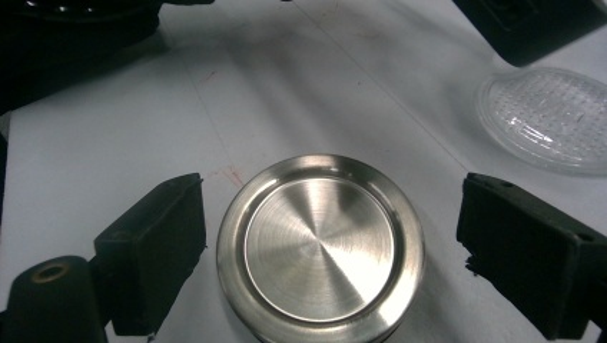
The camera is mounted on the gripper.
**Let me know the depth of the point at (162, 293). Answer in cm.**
6.7 cm

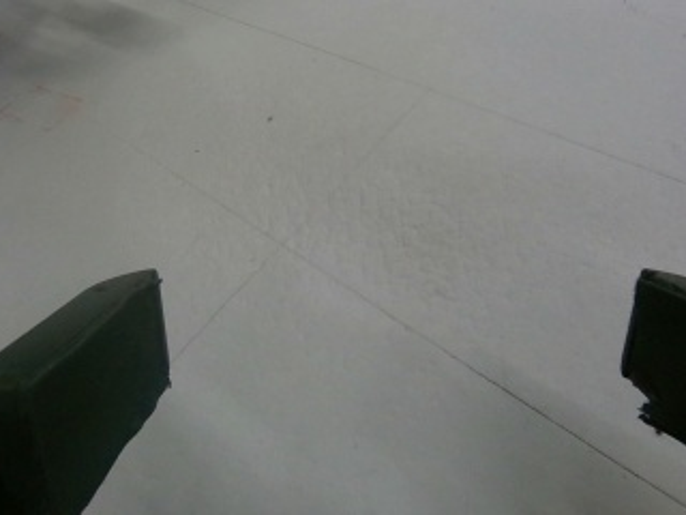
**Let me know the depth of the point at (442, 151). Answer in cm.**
18.5 cm

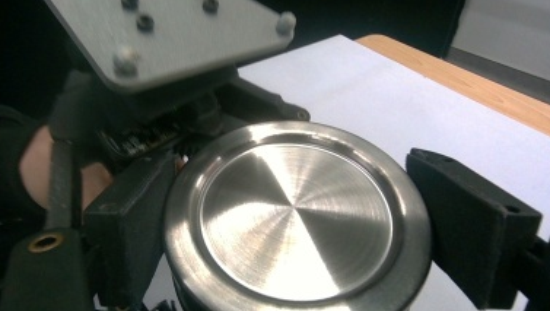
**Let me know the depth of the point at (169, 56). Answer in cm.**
7.7 cm

